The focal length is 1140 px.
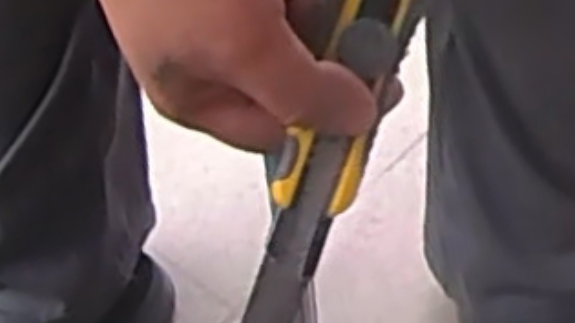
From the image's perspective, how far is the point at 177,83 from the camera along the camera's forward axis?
0.397 m

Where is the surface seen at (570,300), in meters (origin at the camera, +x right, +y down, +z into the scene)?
(0.152, 0.074, 0.640)

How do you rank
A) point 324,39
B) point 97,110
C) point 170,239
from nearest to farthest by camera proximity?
1. point 324,39
2. point 97,110
3. point 170,239

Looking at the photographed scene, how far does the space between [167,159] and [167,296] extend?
0.404 feet

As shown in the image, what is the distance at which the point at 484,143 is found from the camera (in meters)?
0.621

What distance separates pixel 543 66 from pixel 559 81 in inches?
0.48

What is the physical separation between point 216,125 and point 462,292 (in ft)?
0.927

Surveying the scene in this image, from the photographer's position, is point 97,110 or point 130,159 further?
point 130,159

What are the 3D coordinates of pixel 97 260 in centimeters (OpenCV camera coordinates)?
(-11.0, 5.8, 66.4)

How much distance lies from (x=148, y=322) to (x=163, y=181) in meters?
0.130

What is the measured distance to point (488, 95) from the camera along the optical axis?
595 mm

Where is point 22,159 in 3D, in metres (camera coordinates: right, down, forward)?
(-0.143, -0.001, 0.611)

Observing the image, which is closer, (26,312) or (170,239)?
(26,312)

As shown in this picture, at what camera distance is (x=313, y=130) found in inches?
16.35

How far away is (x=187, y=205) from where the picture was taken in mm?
826

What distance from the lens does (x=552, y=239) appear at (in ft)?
2.051

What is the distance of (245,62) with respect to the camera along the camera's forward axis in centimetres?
37.8

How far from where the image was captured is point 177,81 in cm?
39.7

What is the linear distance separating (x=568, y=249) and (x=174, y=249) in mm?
286

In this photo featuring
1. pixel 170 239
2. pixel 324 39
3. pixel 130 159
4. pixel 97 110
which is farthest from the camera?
pixel 170 239

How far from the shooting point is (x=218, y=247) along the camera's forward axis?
0.806m

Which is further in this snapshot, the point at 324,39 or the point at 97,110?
the point at 97,110
